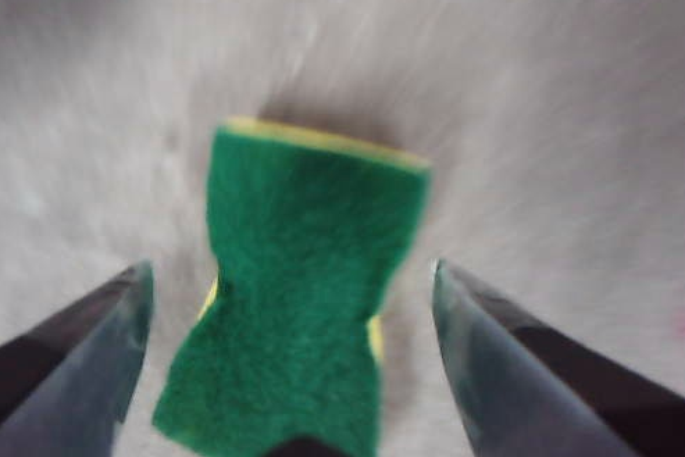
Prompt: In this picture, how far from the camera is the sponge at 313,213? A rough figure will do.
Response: 19 cm

